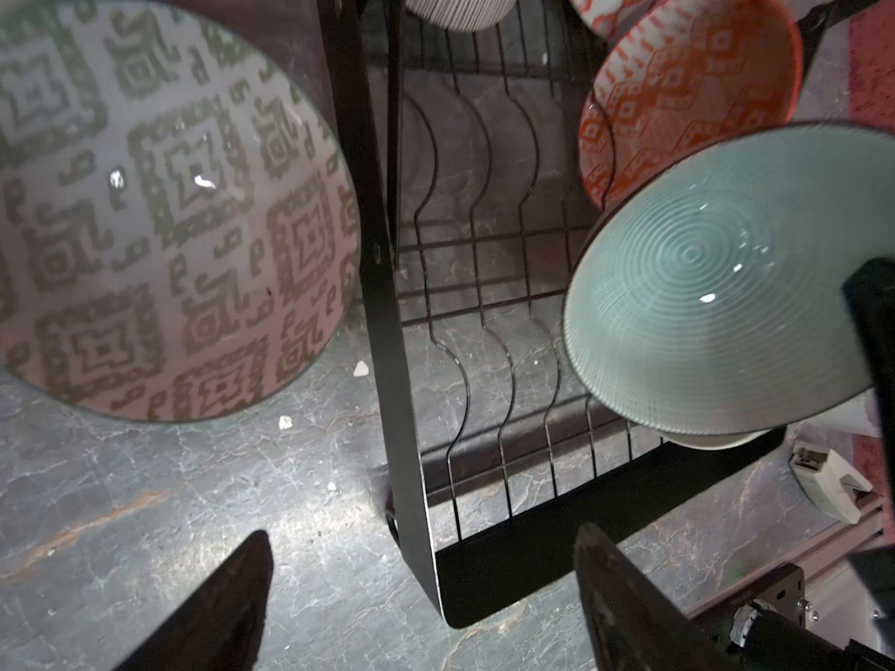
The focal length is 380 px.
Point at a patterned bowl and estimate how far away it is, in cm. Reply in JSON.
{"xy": [123, 214], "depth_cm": 14.8}
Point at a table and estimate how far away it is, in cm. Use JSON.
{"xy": [94, 523], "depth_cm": 17.2}
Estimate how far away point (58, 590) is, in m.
0.167
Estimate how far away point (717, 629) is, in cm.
33.8
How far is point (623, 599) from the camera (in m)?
0.073
